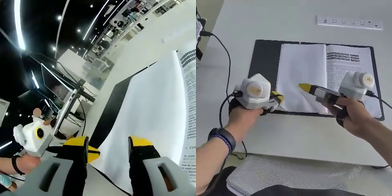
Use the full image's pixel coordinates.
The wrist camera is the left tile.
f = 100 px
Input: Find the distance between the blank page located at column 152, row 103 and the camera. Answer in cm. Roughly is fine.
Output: 17
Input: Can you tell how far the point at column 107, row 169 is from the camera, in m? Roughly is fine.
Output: 0.16
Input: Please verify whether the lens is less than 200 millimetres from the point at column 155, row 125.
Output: yes
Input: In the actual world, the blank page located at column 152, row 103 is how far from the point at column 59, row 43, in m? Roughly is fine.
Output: 4.69
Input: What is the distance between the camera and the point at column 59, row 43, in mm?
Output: 3643
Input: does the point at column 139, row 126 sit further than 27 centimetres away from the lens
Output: no
